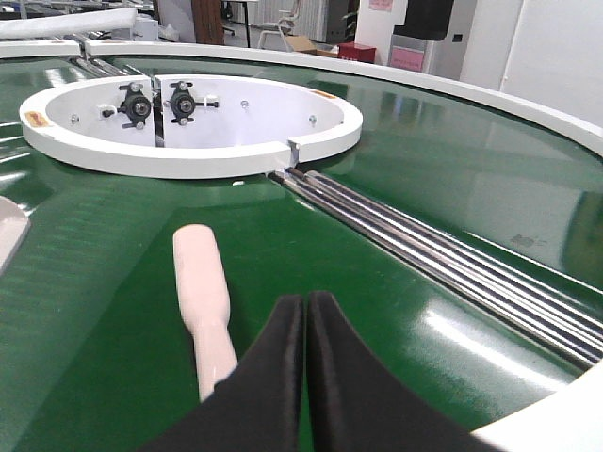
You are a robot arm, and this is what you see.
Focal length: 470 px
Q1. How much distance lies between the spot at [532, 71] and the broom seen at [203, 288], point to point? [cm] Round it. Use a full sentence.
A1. Measured point to point, the spot at [532, 71] and the broom seen at [203, 288] are 347 cm apart.

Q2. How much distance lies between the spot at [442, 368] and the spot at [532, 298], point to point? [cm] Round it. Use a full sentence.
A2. Measured point to point, the spot at [442, 368] and the spot at [532, 298] are 16 cm apart.

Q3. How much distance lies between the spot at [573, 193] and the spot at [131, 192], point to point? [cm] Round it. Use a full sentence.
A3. Measured point to point, the spot at [573, 193] and the spot at [131, 192] are 69 cm apart.

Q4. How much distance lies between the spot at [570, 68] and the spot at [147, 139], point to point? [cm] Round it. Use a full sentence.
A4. Measured point to point, the spot at [570, 68] and the spot at [147, 139] are 295 cm apart.

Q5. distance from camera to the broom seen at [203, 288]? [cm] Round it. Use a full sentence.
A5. Relative to the camera, the broom seen at [203, 288] sits at a depth of 36 cm.

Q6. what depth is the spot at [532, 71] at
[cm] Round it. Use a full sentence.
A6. The distance from the camera to the spot at [532, 71] is 323 cm.

